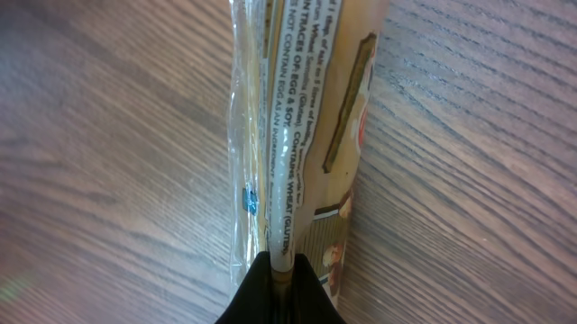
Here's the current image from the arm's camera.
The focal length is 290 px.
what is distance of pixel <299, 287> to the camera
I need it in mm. 70
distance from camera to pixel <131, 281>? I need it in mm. 221
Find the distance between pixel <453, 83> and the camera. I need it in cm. 14.8
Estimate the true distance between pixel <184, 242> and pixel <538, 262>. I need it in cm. 21.4
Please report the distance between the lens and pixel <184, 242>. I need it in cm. 20.3
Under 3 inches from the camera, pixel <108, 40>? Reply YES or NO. NO
